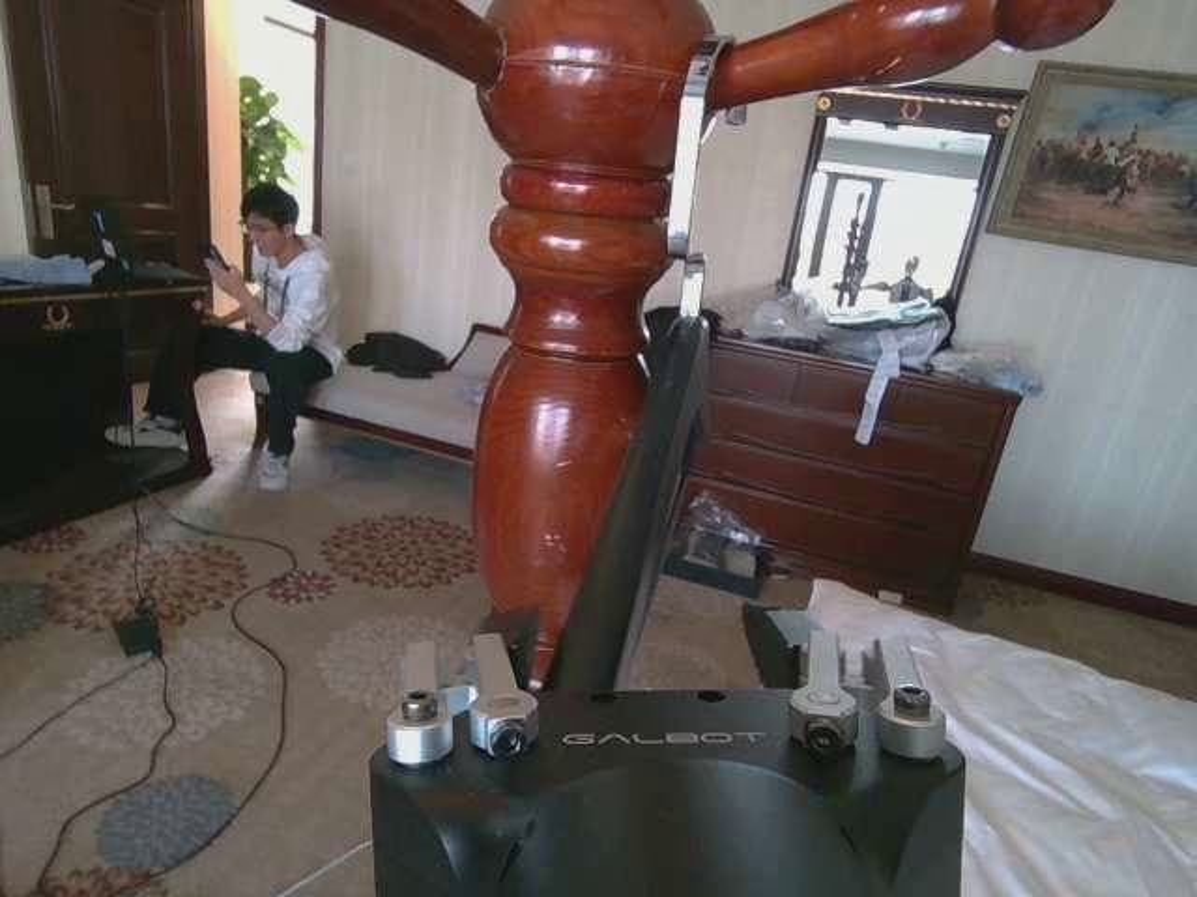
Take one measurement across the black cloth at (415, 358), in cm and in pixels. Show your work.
Real size ≈ 47.2 cm
Endpoints: (357, 344), (447, 367)
Size in pixels = √((447 - 357)² + (367 - 344)²) = 93 px
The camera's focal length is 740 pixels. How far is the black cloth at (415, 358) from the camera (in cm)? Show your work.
Depth = focal length · real size / size in pixels = 740 · 47.2 / 93 = 375.6 cm
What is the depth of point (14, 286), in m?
2.21
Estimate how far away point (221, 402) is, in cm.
393.9
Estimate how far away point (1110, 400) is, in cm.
291.9
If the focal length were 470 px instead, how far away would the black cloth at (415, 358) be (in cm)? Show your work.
Depth = focal length · real size / size in pixels = 470 · 47.2 / 93 = 238.5 cm
